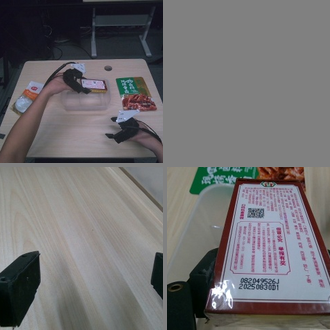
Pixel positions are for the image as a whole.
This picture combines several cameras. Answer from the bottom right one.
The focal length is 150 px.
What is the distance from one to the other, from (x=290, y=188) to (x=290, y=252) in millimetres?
58

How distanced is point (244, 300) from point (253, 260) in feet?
0.061

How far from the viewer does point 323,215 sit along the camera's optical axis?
274 mm

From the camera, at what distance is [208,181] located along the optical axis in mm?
305

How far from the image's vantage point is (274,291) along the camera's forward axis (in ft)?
0.195

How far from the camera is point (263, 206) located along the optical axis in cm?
9.4

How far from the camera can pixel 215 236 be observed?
21.0 centimetres

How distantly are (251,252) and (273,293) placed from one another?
0.022 m

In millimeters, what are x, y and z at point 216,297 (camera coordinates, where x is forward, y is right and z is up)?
(60, -12, -19)

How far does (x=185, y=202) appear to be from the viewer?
0.287 metres

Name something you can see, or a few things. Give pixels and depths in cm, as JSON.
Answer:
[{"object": "red-bordered box", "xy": [272, 256], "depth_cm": 7.0}]

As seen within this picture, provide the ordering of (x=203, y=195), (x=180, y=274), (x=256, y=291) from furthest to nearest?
1. (x=203, y=195)
2. (x=180, y=274)
3. (x=256, y=291)

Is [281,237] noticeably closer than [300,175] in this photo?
Yes

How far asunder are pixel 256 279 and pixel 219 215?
16.8 centimetres

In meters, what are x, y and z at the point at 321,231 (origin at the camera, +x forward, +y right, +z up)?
(0.259, 0.129, 0.029)

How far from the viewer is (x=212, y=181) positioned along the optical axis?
0.996 feet

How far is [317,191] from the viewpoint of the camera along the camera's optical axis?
299 mm

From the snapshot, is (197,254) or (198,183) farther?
(198,183)
